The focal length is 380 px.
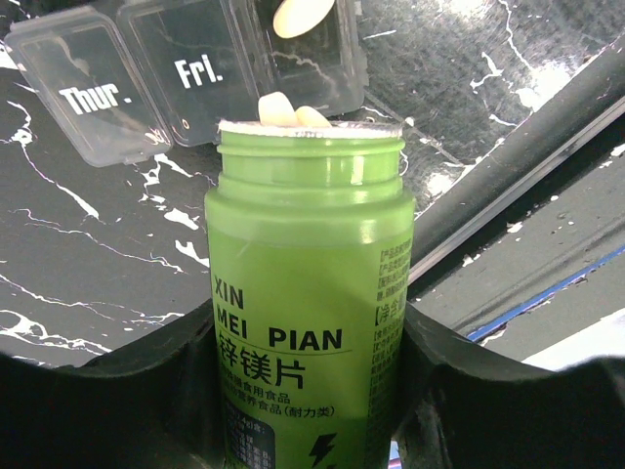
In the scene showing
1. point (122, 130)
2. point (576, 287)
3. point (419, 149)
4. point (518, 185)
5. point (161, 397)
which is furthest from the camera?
point (576, 287)

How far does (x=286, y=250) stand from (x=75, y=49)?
0.074 metres

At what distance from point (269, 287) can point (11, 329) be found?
0.671 feet

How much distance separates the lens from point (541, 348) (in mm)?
257

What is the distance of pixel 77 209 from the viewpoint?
0.153 metres

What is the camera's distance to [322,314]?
79mm

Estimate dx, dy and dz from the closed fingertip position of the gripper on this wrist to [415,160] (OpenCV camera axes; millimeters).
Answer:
(42, -50, 0)

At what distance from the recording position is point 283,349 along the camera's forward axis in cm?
8.1

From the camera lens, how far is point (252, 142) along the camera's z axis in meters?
0.074

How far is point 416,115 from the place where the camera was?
13.6 cm

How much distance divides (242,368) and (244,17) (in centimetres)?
8.4

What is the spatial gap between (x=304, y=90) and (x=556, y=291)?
7.22 inches

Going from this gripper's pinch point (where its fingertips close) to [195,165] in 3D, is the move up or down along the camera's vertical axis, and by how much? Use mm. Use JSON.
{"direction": "up", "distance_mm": 47}

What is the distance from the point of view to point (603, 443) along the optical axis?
0.116 ft

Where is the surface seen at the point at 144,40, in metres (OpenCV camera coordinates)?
(-0.041, -0.048, 0.092)

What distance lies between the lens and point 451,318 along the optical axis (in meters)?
0.227

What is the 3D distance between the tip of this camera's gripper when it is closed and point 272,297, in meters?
0.072

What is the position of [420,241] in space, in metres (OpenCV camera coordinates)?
(0.058, 0.002, 0.206)

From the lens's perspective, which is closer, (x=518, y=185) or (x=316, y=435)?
(x=316, y=435)

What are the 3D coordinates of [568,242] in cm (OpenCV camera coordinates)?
(12.8, 0.2, 18.9)

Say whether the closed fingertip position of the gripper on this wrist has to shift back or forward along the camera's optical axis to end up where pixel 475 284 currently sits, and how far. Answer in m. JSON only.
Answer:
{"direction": "forward", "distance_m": 0.058}

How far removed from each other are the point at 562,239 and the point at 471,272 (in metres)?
0.046

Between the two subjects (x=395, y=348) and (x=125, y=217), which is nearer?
(x=395, y=348)

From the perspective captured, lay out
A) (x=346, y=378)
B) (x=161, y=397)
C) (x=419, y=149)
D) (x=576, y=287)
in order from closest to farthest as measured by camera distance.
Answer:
(x=161, y=397), (x=346, y=378), (x=419, y=149), (x=576, y=287)

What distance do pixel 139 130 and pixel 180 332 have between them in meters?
0.059

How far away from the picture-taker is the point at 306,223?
0.238 ft
